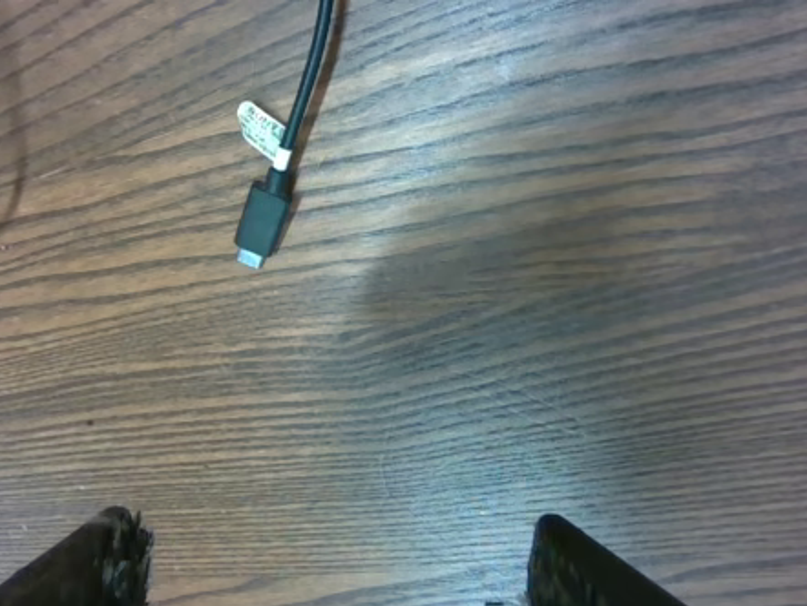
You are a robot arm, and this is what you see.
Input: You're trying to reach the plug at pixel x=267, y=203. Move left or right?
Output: Left.
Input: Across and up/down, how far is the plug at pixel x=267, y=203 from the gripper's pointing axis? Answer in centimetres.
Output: Left by 2.3 centimetres / up by 3.2 centimetres.
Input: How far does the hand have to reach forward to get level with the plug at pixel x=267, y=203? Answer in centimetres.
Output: Around 10.0 centimetres.
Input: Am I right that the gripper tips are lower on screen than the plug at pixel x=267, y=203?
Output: Yes.
